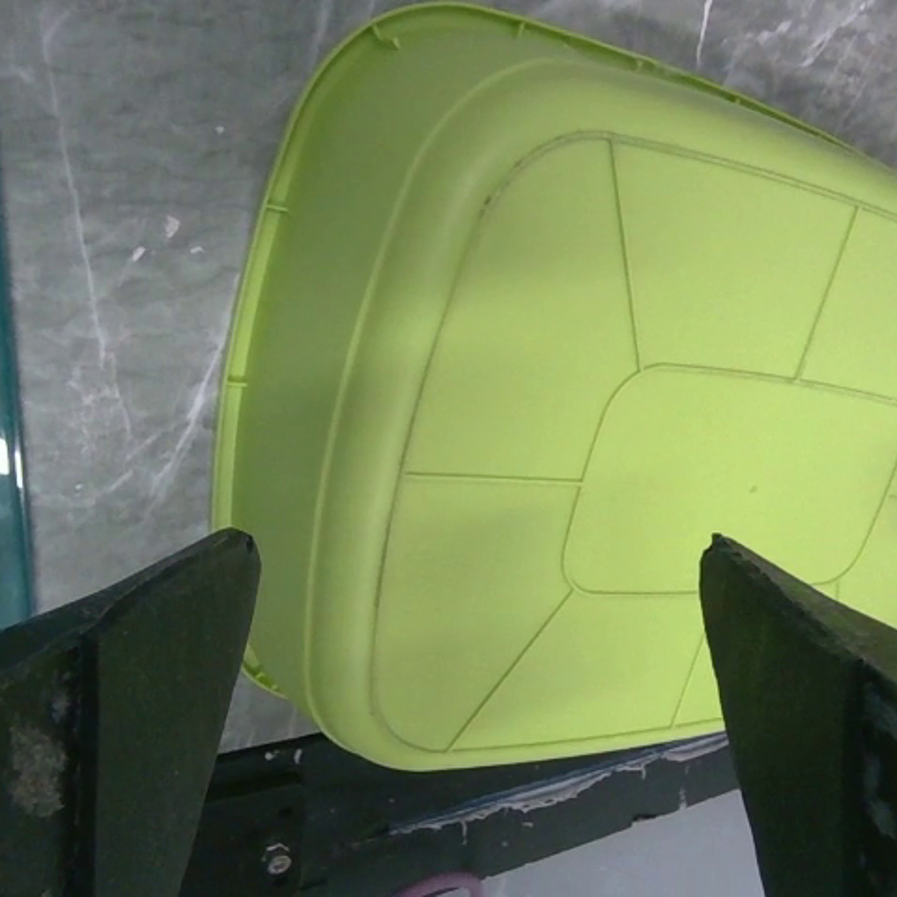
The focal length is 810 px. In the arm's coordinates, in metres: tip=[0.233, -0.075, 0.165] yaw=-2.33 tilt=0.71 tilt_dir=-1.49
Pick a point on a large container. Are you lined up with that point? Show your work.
Large container: pixel (623, 327)
Where the gripper would land if it went straight down: (311, 395)
Offset right in the image: about 0.090 m
Offset up in the image: about 0.015 m
Image right, in the arm's axes = (cos(yaw), sin(yaw)) = (cos(-2.33), sin(-2.33)) = (-0.688, -0.725)
Image up, in the arm's axes = (-sin(yaw), cos(yaw)) = (0.725, -0.688)
Move = offset right * image right + offset up * image up = 0.090 * (-0.688, -0.725) + 0.015 * (0.725, -0.688) = (-0.051, -0.076) m
Goal = tip + move = (0.233, -0.075) + (-0.051, -0.076) = (0.182, -0.151) m
Distance to move = sqrt((-0.051)^2 + (-0.076)^2) = 0.092 m
Lined up (within 0.02 m)? 0.092 >= 0.02, so no
